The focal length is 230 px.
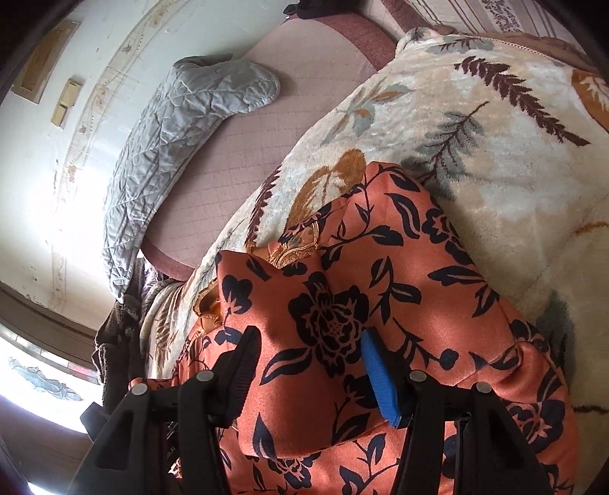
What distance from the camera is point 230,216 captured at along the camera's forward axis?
479 mm

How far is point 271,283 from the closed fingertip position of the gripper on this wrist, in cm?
4.5

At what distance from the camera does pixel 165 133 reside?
296mm

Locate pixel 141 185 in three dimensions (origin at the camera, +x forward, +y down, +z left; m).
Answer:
(0.332, -0.153, 0.311)

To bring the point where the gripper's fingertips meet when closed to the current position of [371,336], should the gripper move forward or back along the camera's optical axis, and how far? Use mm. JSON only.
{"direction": "back", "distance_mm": 26}

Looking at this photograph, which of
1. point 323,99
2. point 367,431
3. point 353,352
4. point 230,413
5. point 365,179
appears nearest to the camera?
point 230,413

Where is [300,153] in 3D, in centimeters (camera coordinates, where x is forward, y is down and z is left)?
(34.6, -18.5, 1.5)

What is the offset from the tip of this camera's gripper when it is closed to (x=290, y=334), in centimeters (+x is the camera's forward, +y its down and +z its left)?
(0.7, 0.3, 1.2)

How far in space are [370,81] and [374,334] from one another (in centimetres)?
42.7

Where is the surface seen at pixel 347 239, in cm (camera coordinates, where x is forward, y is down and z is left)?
(19.6, -2.4, -3.2)

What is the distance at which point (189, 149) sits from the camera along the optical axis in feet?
1.12

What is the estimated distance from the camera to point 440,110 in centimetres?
17.7

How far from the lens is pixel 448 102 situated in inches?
6.78

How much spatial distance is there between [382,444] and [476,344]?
8.5 cm

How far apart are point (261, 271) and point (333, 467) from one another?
0.509 ft

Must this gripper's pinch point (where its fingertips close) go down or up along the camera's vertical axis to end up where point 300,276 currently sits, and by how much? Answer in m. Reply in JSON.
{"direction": "up", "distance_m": 0.031}

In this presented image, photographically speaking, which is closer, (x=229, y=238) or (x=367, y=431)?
(x=367, y=431)

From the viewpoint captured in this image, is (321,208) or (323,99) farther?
(323,99)

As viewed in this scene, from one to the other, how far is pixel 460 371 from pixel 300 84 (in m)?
0.46

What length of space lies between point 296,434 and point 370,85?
1.509 ft

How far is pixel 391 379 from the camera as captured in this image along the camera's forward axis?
0.247 ft

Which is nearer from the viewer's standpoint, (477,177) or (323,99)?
(477,177)

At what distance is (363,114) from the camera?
273 mm

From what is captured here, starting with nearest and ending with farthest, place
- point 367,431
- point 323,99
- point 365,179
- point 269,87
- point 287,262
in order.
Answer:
point 367,431
point 365,179
point 287,262
point 269,87
point 323,99

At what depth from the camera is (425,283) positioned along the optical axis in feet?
0.43

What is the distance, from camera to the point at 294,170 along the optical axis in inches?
13.22

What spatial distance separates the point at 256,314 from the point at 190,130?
36.1 centimetres
